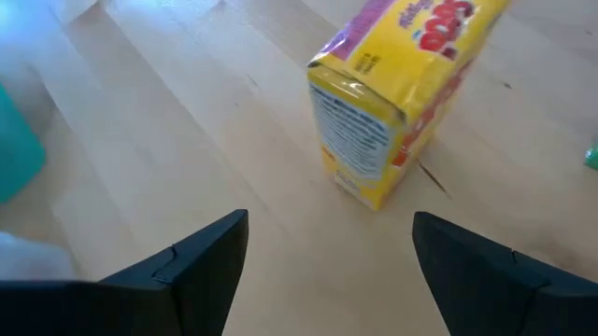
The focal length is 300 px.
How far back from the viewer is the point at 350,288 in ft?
0.634

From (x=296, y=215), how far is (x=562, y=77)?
0.692ft

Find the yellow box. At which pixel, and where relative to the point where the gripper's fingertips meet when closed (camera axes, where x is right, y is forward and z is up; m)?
(397,93), offset (0.020, -0.016, 0.043)

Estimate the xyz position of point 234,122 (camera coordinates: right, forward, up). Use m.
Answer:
(-0.055, 0.248, 0.040)

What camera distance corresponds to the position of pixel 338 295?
19.3 centimetres

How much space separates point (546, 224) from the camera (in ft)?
0.604

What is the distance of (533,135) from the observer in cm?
20.2

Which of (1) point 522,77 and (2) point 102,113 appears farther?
(2) point 102,113

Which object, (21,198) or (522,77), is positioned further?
(21,198)

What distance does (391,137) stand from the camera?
10.2 centimetres

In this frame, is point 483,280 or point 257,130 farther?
point 257,130

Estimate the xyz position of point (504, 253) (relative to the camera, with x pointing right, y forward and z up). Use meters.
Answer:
(0.049, 0.072, -0.020)

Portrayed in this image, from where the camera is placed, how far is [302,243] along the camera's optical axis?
0.681 feet

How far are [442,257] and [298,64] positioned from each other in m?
0.207

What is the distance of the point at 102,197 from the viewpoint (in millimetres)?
249

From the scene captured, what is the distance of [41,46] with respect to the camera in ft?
1.063

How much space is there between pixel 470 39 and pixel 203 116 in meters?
0.210

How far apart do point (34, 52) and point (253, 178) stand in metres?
0.300
